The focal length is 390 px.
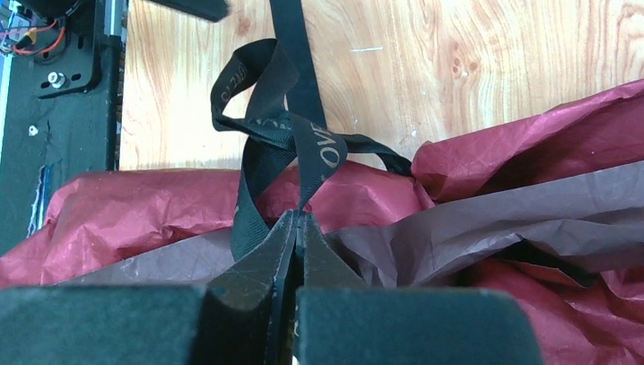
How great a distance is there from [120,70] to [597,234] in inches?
14.46

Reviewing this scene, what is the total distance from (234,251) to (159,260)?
0.124 feet

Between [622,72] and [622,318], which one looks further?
[622,72]

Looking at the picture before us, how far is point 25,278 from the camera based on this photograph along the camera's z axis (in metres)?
0.21

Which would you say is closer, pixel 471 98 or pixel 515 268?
pixel 515 268

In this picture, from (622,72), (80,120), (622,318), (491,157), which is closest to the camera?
(491,157)

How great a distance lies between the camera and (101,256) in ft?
0.67

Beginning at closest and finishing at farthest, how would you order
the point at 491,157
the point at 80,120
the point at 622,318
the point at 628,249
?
1. the point at 628,249
2. the point at 491,157
3. the point at 622,318
4. the point at 80,120

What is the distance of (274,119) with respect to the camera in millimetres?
175

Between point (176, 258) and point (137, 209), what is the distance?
45mm

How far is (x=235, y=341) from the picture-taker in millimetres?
48

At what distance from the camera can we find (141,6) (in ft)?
1.11

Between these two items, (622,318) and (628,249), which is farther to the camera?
(622,318)

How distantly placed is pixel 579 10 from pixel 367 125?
0.15 m

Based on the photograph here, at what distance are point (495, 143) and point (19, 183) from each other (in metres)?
0.38

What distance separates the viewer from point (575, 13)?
239mm

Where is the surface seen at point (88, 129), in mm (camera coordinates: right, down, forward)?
(-203, -46, 328)

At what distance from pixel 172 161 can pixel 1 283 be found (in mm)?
130

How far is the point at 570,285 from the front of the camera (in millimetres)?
175

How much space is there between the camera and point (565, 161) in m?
0.15

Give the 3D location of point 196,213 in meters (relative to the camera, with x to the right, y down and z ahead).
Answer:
(-0.063, 0.016, 0.193)

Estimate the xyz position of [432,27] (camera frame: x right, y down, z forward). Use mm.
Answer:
(76, -107, 263)

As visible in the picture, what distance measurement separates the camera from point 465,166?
161 mm
